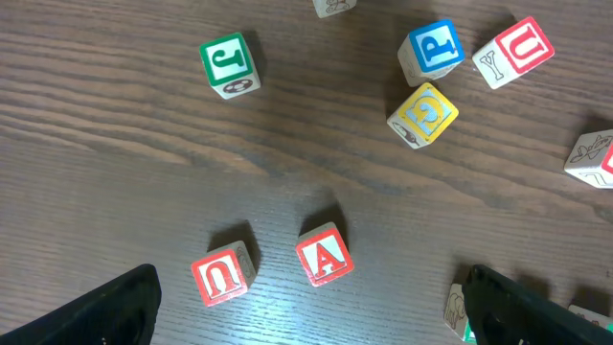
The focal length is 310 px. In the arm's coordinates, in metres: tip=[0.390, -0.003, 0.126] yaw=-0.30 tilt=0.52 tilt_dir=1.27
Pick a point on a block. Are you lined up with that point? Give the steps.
Block: at (322, 256)
Going straight down, the gripper lands at: (307, 234)
Error right in the picture ~ 0.010 m
Error up in the picture ~ -0.014 m
Picture right, in the arm's axes = (cos(yaw), sin(yaw)) = (cos(-0.30), sin(-0.30)) = (0.955, -0.296)
Picture up, in the arm's axes = (-sin(yaw), cos(yaw)) = (0.296, 0.955)
Move = error right * picture right + error up * picture up = 0.010 * (0.955, -0.296) + (-0.014) * (0.296, 0.955) = (0.005, -0.016) m
Target = tip + move = (0.390, -0.003) + (0.005, -0.016) = (0.395, -0.019) m
Distance to move = sqrt(0.005**2 + (-0.016)**2) = 0.017 m
Lined up (within 0.02 m)? 0.017 < 0.02, so yes
